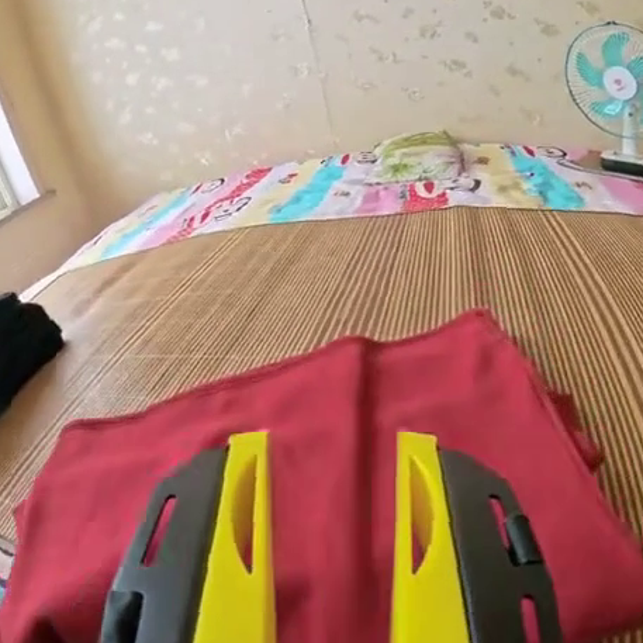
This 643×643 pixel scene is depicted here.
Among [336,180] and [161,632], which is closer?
[161,632]

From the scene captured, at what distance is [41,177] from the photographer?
5.236 ft

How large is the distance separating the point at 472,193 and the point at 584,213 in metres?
0.256

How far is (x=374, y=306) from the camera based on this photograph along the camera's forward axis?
50.8cm

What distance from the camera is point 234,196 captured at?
51.62 inches

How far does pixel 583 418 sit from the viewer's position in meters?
0.291

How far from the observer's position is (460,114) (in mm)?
1325

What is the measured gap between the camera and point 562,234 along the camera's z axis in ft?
2.035

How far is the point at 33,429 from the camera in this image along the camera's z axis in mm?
448

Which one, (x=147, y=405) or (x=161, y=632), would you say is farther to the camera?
(x=147, y=405)

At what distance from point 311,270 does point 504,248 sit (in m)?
0.305

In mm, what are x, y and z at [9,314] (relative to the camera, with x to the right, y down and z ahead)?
(-550, -52, 589)

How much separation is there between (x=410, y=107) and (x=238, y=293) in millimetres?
1133

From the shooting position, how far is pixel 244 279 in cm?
67.8

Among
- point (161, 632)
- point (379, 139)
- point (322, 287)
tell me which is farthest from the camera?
point (379, 139)

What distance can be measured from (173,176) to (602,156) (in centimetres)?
165.2

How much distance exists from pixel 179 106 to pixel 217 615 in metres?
1.873

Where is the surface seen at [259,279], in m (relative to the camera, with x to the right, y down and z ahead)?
(-0.102, -0.072, 0.664)

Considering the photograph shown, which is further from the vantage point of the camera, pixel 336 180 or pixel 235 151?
pixel 235 151

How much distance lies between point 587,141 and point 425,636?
166.3 cm

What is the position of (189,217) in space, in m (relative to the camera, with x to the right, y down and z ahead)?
(-0.404, -0.340, 1.214)

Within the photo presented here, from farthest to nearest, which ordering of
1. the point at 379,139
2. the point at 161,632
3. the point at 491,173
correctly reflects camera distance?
1. the point at 379,139
2. the point at 491,173
3. the point at 161,632

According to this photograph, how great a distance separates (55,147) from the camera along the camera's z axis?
5.429 ft
